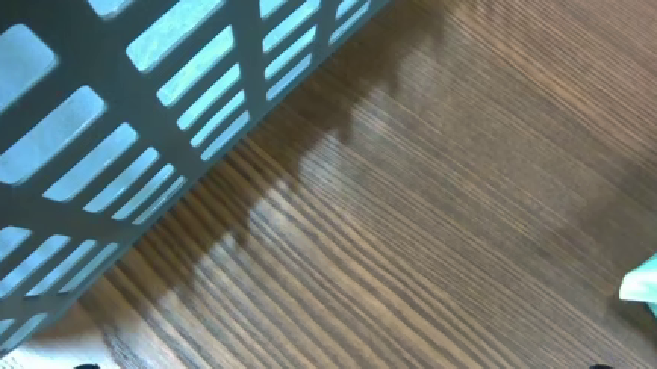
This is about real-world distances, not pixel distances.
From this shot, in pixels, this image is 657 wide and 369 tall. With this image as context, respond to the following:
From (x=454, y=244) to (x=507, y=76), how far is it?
97mm

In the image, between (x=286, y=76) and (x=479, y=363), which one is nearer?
(x=286, y=76)

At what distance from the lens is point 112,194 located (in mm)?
157

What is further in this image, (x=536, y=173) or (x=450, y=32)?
(x=450, y=32)

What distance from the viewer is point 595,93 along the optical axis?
0.862 ft

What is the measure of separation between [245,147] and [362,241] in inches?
3.01

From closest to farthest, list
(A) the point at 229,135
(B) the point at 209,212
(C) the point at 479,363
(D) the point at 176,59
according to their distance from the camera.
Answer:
(D) the point at 176,59
(A) the point at 229,135
(C) the point at 479,363
(B) the point at 209,212

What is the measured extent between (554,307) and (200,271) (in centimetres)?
17.4

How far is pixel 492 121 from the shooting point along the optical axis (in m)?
0.26

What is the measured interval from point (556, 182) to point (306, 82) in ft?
0.46

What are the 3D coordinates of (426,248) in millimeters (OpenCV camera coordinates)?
(49, 32, 241)

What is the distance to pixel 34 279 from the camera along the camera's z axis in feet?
0.52

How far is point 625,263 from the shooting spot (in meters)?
0.24

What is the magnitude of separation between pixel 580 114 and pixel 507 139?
1.70 inches

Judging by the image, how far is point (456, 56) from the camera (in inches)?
10.56

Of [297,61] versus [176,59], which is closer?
[176,59]

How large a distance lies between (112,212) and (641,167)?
0.25 m

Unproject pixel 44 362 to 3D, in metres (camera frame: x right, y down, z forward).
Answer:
(-0.133, 0.084, 0.229)

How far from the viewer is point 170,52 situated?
0.12 metres

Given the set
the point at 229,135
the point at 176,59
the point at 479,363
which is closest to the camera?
the point at 176,59

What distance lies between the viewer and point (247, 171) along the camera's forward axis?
0.25 m

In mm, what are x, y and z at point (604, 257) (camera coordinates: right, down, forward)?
(139, 37, 239)

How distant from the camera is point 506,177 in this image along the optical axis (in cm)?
25.0
